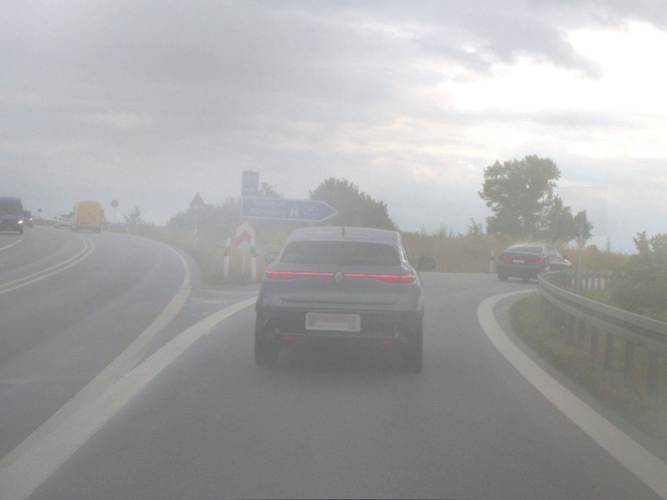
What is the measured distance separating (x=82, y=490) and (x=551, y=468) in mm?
2962

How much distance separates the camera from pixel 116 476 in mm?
8437

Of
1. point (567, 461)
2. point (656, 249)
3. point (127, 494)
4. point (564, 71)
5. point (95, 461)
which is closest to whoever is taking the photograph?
point (127, 494)

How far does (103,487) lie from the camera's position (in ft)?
26.3

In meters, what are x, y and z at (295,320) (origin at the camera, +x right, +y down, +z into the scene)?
(-0.37, 0.68, 13.85)

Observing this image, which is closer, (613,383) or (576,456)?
(576,456)

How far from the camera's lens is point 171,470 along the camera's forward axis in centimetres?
858

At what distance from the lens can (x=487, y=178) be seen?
120 feet

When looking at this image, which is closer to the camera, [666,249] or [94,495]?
[94,495]

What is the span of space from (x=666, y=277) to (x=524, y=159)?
4.61 meters

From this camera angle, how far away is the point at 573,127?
36089mm

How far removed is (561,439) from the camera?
1053 cm

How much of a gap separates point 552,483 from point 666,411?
4.35 meters

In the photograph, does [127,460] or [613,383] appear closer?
[127,460]

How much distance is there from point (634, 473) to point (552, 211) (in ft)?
90.6

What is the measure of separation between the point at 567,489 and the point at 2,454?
3559mm

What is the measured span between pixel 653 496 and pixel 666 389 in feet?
19.1

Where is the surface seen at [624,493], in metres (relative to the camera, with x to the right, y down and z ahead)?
(1.72, 1.43, 8.43)

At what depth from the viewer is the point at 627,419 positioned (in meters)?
11.6

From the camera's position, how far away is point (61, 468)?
8.61 m

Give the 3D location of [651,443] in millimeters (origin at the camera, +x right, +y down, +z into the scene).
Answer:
(2320, 1404, 10425)

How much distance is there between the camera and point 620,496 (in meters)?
8.20

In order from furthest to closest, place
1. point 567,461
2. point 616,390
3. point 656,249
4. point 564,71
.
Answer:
point 656,249 → point 564,71 → point 616,390 → point 567,461
